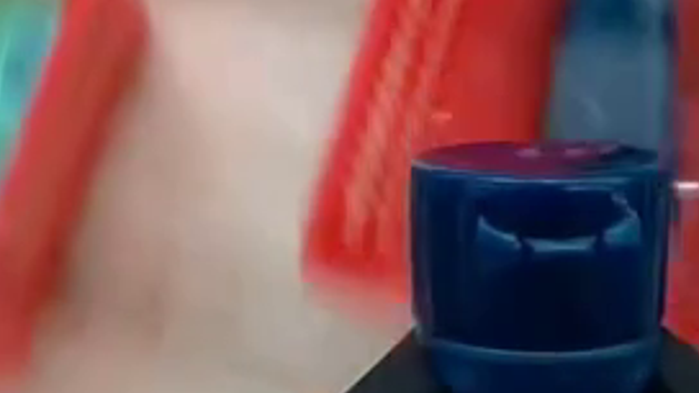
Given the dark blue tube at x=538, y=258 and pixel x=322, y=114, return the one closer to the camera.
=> Closer: the dark blue tube at x=538, y=258
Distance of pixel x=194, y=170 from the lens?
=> Its depth is about 27.5cm.
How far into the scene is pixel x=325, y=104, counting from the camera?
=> The depth is 26.7cm.
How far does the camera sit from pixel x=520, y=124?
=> Somewhere near 24.9cm.
